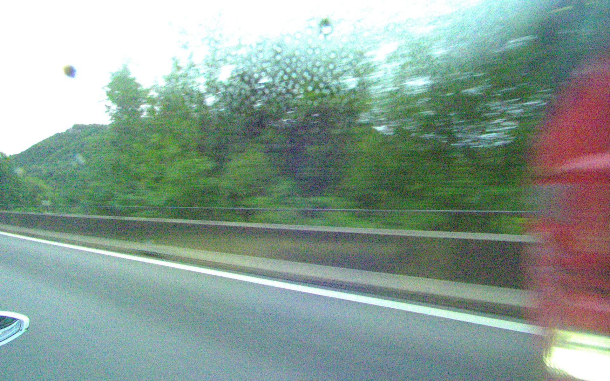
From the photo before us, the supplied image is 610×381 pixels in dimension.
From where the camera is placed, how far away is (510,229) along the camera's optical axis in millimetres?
26333

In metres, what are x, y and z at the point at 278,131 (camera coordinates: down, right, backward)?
(-4.73, -2.01, -23.63)

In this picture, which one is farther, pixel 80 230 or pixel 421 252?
pixel 80 230

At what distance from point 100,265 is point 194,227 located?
2285mm

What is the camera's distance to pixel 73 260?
25.6ft

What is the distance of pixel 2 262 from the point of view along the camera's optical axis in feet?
25.0

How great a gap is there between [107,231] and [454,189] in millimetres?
13482

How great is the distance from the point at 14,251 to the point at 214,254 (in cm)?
655

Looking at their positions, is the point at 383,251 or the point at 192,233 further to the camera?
the point at 192,233

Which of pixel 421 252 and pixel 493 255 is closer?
pixel 493 255

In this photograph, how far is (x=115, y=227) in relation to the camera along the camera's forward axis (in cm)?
1091

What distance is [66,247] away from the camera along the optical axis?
1015cm

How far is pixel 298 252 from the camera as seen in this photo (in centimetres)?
668

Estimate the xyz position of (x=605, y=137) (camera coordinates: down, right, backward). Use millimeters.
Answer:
(-435, 2299, -2389)

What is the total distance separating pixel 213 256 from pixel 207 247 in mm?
792

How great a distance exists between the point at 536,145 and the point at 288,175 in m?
14.0

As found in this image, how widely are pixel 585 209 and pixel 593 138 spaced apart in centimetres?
66

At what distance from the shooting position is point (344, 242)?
240 inches

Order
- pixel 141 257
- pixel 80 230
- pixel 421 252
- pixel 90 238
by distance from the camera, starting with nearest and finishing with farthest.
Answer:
pixel 421 252 < pixel 141 257 < pixel 90 238 < pixel 80 230

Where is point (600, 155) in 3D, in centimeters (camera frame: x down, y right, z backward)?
(-31, 235, -248)

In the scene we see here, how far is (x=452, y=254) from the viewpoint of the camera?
505 cm

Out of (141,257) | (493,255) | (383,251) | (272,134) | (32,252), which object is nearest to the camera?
(493,255)

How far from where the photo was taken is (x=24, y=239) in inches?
482
